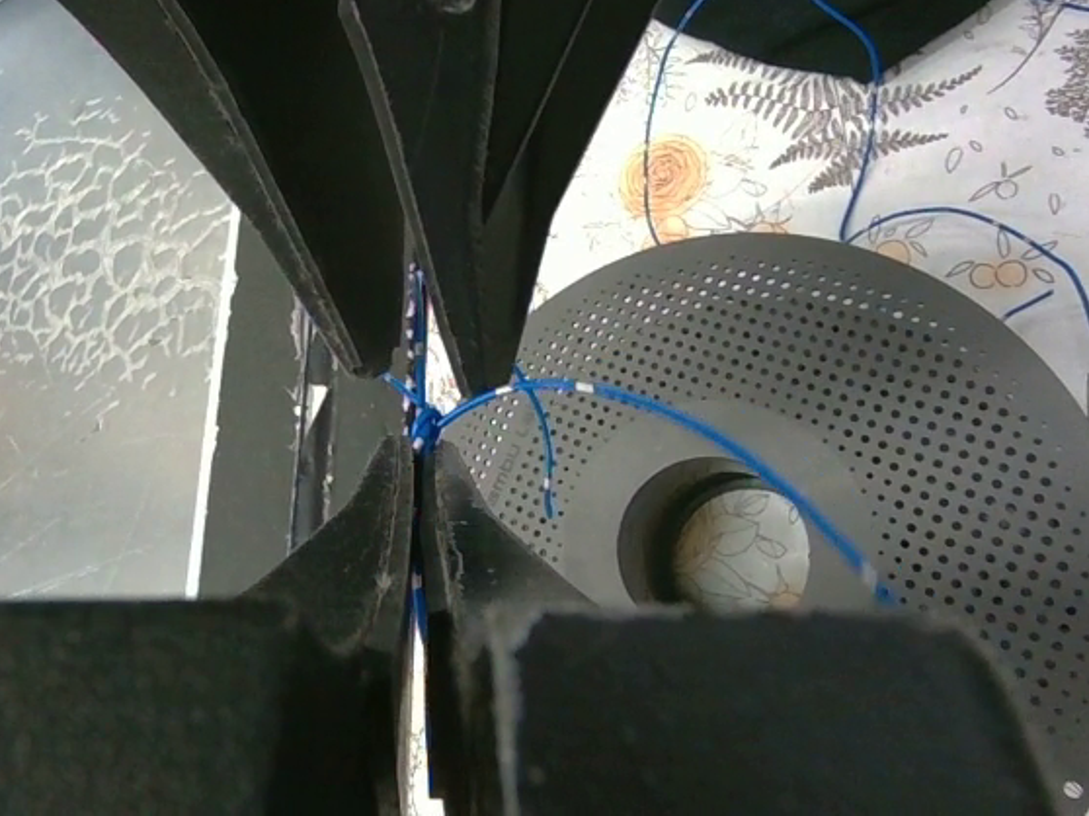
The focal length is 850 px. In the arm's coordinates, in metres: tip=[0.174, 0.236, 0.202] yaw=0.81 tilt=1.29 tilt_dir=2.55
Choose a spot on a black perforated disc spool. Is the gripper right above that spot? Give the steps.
Black perforated disc spool: pixel (781, 332)
Going straight down, the gripper lands at: (699, 571)
Gap right in the picture ≈ 0.047 m
Gap up in the picture ≈ 0.061 m
Picture right, in the arm's axes = (cos(yaw), sin(yaw)) = (cos(0.81), sin(0.81)) = (0.689, 0.724)
Picture up, in the arm's axes = (-sin(yaw), cos(yaw)) = (-0.724, 0.689)
Move = gap right × picture right + gap up × picture up = 0.047 × (0.689, 0.724) + 0.061 × (-0.724, 0.689) = (-0.012, 0.076) m
Target = tip + move = (0.174, 0.236) + (-0.012, 0.076) = (0.162, 0.312) m
Distance to move = √((-0.012)² + 0.076²) = 0.077 m
Lined up (within 0.02 m)? 0.077 ≥ 0.02, so no
